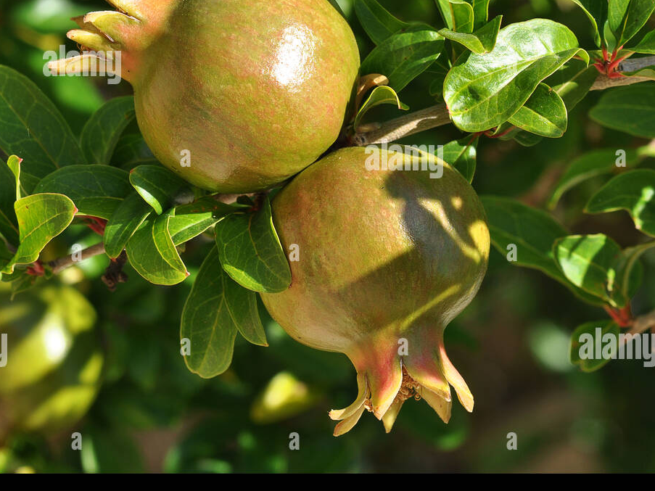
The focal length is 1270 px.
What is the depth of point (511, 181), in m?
0.603
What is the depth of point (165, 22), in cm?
35.0
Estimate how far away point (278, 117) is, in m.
0.346
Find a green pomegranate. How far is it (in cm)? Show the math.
Location: (225, 68)
Endpoints: (86, 14), (344, 117)
Apparent size = sqrt((344 - 86)^2 + (117 - 14)^2) = 278 px
True size ≈ 7.6 cm
Distance = focal length * true size / apparent size = 1270 * 7.6 / 278 = 34.7 cm
